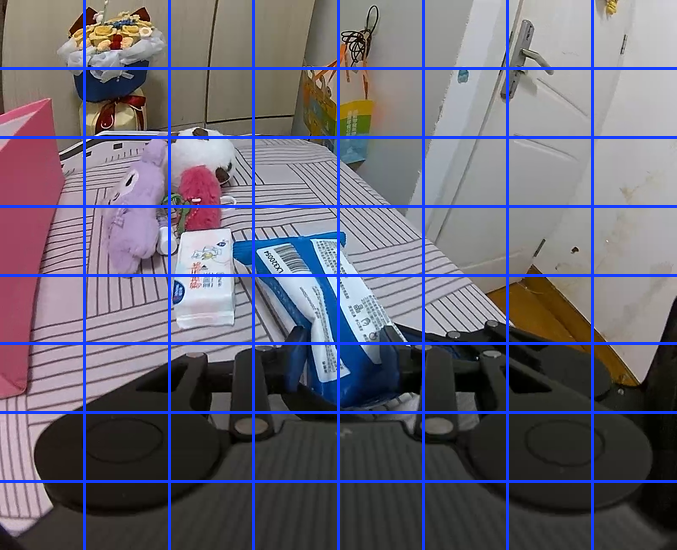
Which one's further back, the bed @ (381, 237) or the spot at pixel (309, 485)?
the bed @ (381, 237)
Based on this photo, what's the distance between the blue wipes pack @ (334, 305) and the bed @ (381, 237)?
approximately 17.1 cm
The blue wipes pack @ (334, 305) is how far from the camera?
approximately 16.7 cm
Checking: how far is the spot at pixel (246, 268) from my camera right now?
approximately 24.7 cm
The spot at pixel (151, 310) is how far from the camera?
approximately 19.2 cm
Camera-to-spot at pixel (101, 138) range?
approximately 37.6 cm
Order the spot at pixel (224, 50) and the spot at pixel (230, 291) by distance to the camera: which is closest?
the spot at pixel (230, 291)
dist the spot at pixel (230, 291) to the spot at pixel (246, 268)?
approximately 5.2 cm
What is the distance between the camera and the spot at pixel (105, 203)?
approximately 23.1 cm
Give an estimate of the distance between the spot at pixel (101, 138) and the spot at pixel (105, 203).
approximately 26.9 cm
